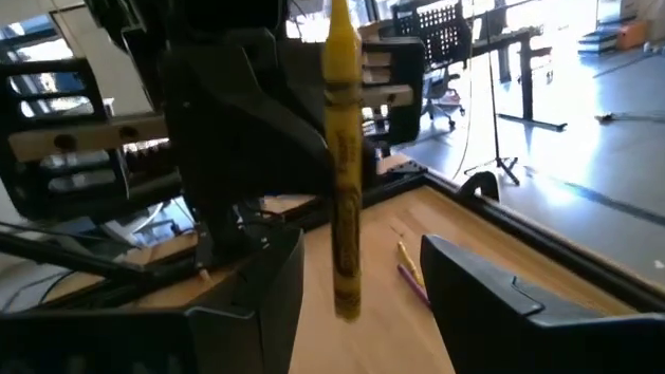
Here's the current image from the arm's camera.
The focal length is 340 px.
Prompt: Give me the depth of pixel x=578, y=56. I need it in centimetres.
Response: 388.8 cm

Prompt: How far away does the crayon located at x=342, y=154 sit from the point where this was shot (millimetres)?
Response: 86 mm

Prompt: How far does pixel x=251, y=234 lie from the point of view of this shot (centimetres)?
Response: 58.7 cm

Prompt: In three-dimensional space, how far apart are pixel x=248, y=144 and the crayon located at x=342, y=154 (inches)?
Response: 1.5 in

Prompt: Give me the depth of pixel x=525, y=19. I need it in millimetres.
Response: 3078 mm

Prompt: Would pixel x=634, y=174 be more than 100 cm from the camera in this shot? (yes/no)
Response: yes

